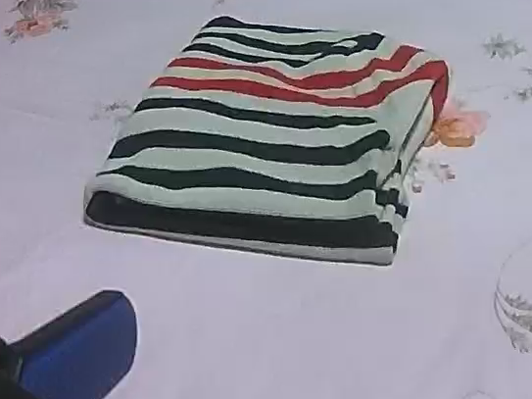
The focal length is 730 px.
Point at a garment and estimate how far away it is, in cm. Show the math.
Location: (275, 139)
Edges: (129, 116), (414, 155)
Apparent span = √((414 - 129)² + (155 - 116)²) = 288 px
True span ≈ 20.5 cm
Distance = focal length × true span / apparent span = 730 × 20.5 / 288 = 52.0 cm
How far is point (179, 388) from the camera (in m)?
0.346
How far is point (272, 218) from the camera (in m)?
0.432
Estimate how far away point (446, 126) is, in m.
0.570
